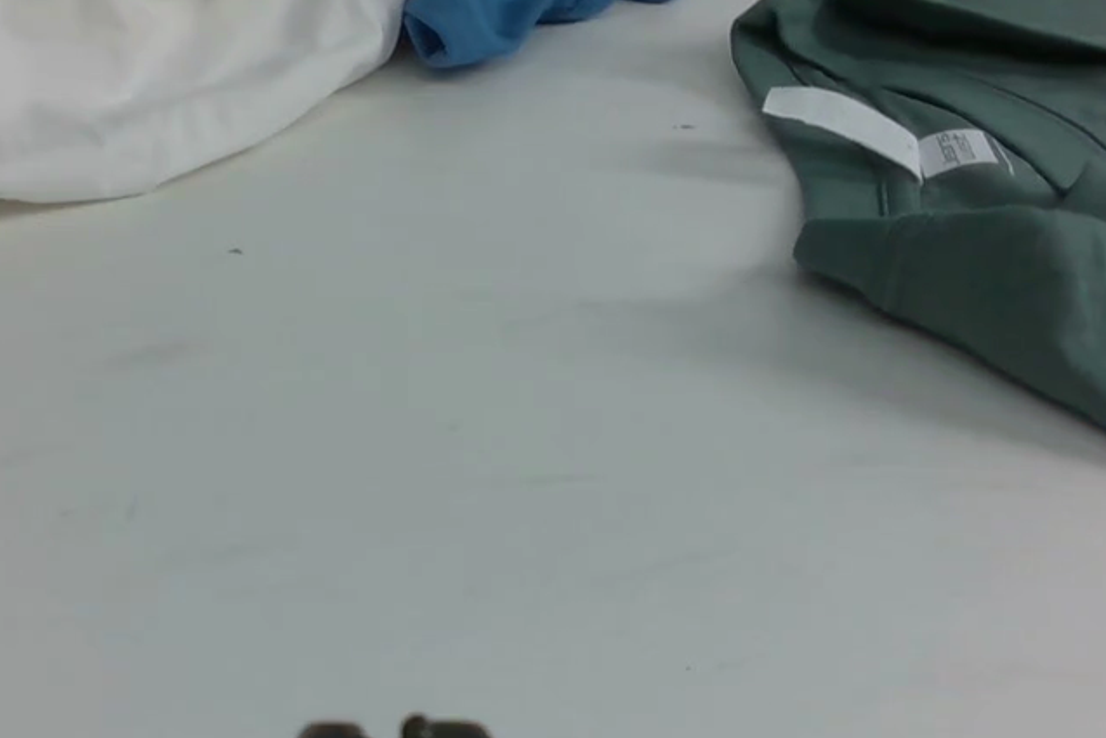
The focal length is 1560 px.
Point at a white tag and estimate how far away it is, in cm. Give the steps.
Pixel: (950, 150)
Opposite edges: (762, 107), (983, 164)
Size in the image = sqrt((983 - 762)**2 + (164 - 107)**2) = 228 px
Physical size ~ 6.1 cm
Depth = focal length * physical size / size in the image = 1560 * 6.1 / 228 = 41.7 cm
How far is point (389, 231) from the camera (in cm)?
42.4
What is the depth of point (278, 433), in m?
0.36
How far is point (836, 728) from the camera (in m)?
0.29
